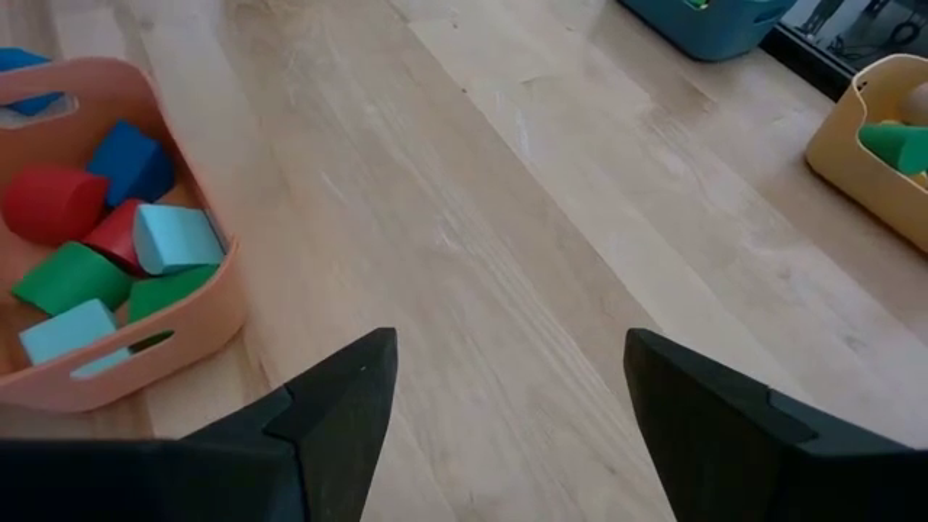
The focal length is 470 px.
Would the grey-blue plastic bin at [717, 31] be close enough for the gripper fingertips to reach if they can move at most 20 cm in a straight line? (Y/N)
N
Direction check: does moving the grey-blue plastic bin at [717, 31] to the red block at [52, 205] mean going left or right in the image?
left
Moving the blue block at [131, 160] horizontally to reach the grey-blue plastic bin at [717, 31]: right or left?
right
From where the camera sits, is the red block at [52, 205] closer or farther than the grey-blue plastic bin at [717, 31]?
closer
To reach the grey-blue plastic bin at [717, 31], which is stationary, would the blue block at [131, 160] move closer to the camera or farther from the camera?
farther
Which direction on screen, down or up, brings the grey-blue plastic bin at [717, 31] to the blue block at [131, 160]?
down
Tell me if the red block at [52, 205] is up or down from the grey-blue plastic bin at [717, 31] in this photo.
down
